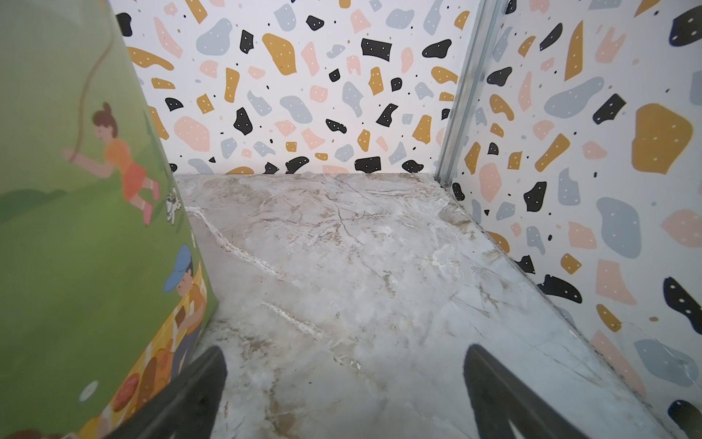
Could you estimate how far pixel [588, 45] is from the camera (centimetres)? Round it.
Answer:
28
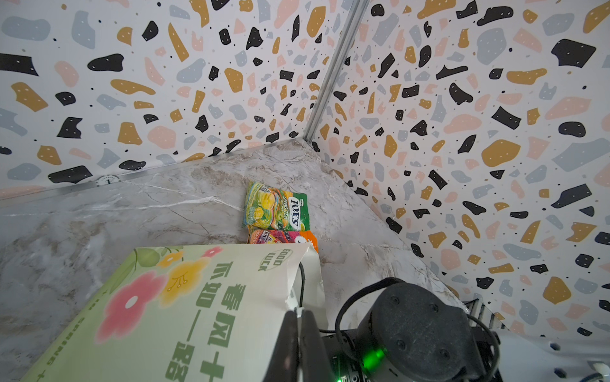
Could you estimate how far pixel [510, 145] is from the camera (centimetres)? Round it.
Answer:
50
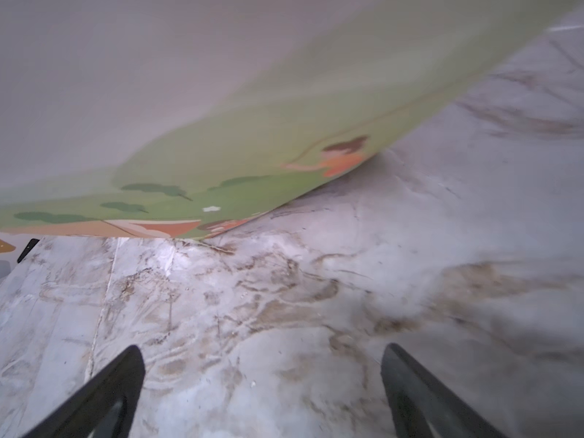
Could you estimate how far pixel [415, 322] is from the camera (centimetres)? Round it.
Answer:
15
